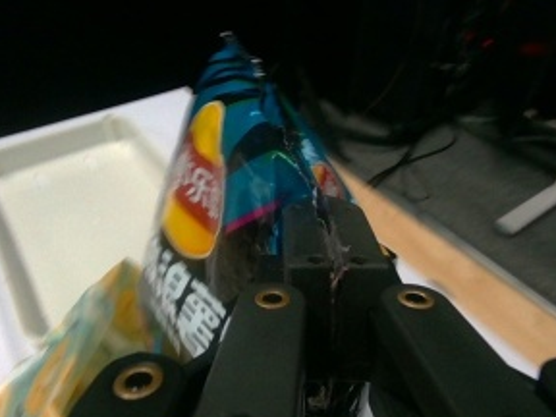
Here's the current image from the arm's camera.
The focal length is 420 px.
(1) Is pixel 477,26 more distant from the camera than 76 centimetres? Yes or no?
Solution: Yes
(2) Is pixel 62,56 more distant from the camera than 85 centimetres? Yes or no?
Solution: Yes
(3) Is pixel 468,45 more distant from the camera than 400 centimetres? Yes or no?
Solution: No
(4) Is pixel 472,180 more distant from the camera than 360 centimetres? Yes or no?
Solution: No
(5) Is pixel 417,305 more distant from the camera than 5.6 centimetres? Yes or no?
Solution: Yes
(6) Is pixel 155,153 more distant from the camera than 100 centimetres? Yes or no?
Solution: No
